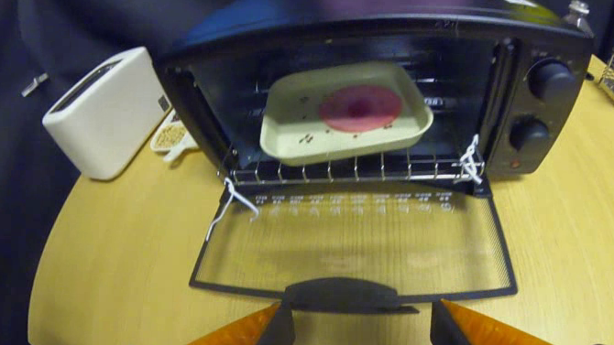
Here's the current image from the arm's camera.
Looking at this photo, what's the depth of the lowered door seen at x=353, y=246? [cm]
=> 26.5 centimeters
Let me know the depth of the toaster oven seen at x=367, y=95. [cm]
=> 29.1 centimeters
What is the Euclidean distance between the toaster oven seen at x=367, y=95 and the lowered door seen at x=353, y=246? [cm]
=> 17.1 centimeters
